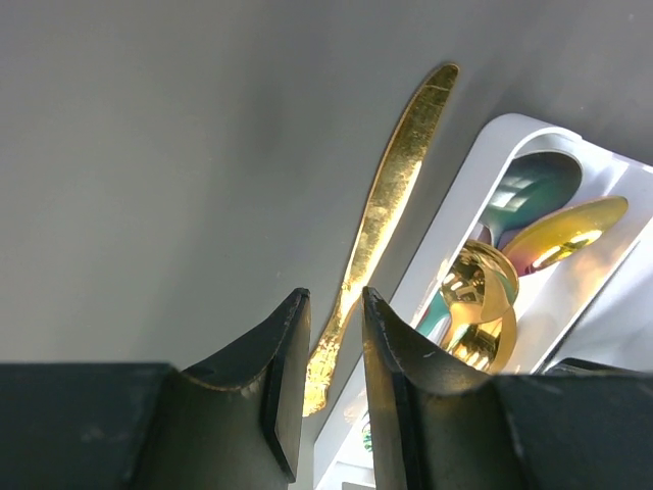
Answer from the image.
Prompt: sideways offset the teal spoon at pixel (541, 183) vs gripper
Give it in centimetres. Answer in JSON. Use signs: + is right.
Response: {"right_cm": 9.7}

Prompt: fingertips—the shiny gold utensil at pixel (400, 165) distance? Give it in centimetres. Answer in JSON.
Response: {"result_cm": 8.2}

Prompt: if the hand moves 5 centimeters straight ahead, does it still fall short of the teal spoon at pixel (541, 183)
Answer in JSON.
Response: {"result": true}

